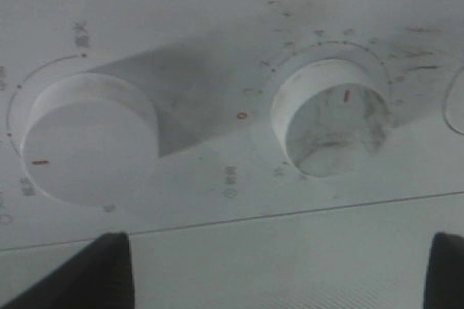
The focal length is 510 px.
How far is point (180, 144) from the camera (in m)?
0.170
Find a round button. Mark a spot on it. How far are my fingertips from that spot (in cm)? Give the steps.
Where the fingertips would meet: at (278, 271), depth ≈ 12.0 cm
Round button: at (90, 138), depth ≈ 14.4 cm
Ahead = object depth − fingertip depth = 14.4 − 12.0 = 2.4 cm
Right of the fingertips ≈ -5.2 cm
Down from the fingertips ≈ -3.1 cm
Straight-line distance = √(ahead² + right² + down²) = √(2.4² + (-5.2)² + (-3.1)²) = 6.5 cm
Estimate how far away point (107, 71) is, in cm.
15.1
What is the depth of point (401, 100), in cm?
18.1
